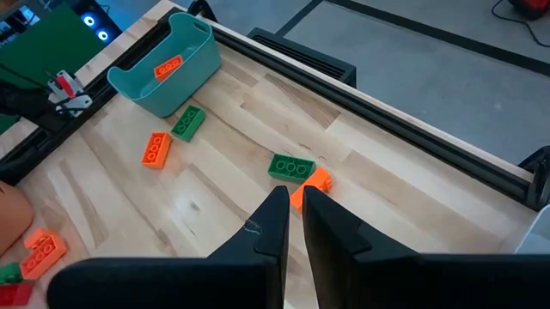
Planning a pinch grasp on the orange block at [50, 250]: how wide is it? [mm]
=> ~38mm
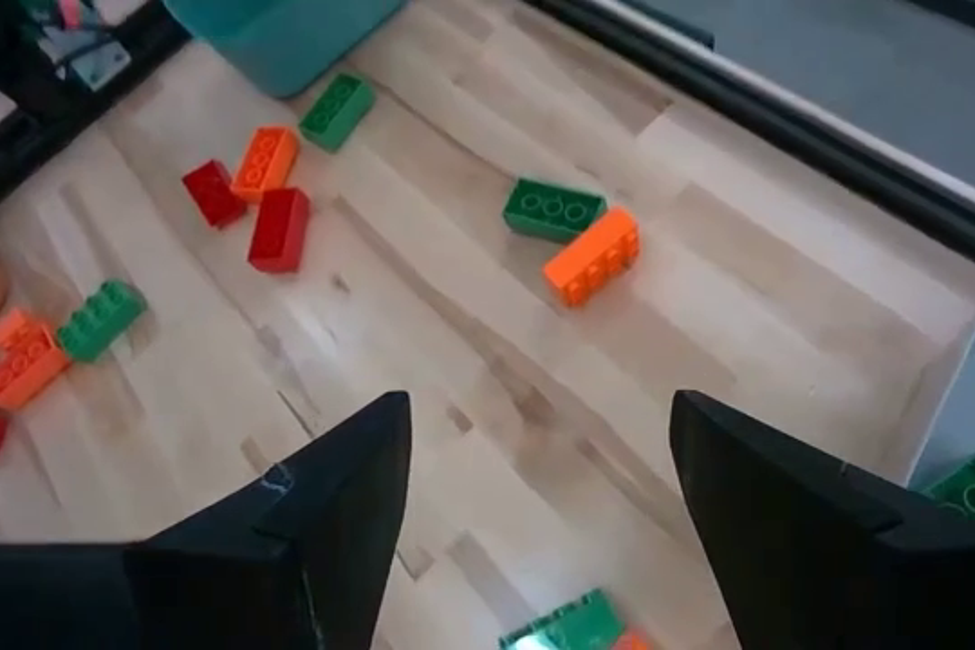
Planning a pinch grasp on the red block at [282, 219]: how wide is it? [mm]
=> ~35mm
